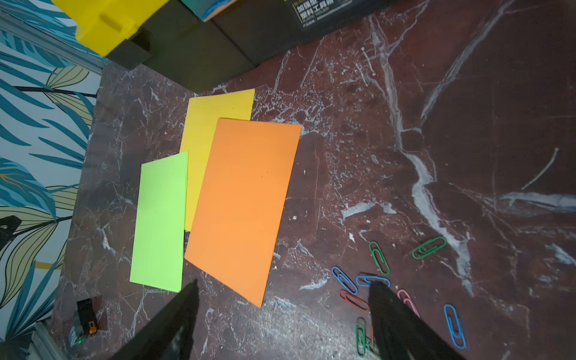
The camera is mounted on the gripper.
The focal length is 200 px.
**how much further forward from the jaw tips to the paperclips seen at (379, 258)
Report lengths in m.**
Around 0.075 m forward.

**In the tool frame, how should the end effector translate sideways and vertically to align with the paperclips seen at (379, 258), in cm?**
You'd move 8.9 cm right and 6.0 cm down.

